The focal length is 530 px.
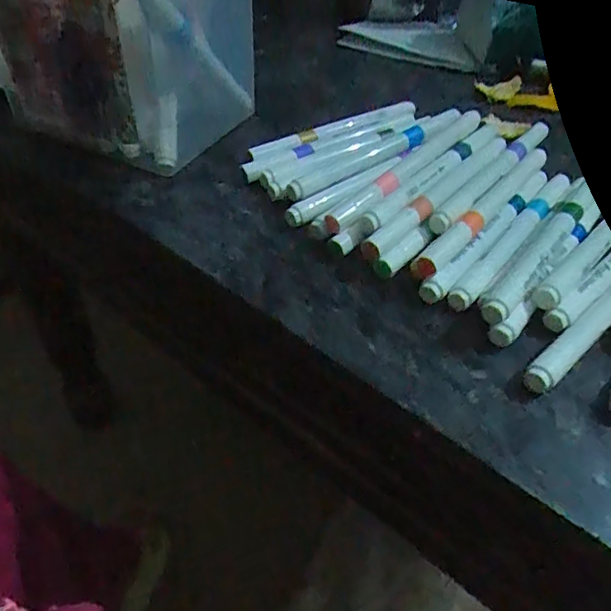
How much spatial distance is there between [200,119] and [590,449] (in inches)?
11.15

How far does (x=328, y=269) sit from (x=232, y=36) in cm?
17.2

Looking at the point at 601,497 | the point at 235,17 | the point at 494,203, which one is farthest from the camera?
the point at 235,17

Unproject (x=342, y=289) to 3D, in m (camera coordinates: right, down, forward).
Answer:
(0.018, -0.008, 0.258)

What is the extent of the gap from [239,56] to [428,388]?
0.252 meters

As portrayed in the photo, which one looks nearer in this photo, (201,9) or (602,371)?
(602,371)

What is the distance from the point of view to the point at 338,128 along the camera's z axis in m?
0.350

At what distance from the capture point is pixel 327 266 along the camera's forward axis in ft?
0.882

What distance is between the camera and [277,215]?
0.289 m

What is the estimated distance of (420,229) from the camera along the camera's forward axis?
27.4 cm

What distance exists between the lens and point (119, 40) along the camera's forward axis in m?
0.262

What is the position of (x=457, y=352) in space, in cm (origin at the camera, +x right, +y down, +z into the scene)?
(6.7, 2.1, 23.4)

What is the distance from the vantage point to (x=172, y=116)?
1.033ft

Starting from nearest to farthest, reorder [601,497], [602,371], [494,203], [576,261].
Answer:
[601,497], [602,371], [576,261], [494,203]

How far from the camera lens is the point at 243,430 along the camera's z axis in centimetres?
75.7

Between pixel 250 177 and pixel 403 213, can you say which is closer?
pixel 403 213

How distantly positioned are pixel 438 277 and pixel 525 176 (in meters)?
0.111

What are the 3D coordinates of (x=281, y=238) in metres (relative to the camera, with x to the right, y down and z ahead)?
(-0.013, -0.036, 0.282)

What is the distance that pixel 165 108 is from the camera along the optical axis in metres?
0.309

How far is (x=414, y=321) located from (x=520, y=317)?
4.6cm

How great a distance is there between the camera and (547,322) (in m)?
0.241

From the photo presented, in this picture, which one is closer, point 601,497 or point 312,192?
point 601,497

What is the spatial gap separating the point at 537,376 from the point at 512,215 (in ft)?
0.362
